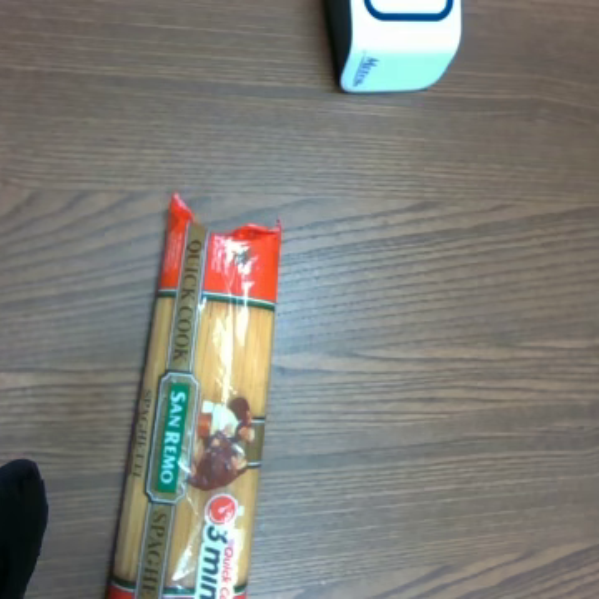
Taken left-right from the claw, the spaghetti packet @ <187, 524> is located 8 cm left.
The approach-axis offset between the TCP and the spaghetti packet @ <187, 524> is 16 cm.
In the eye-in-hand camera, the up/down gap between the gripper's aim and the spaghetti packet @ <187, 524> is 19 cm down.
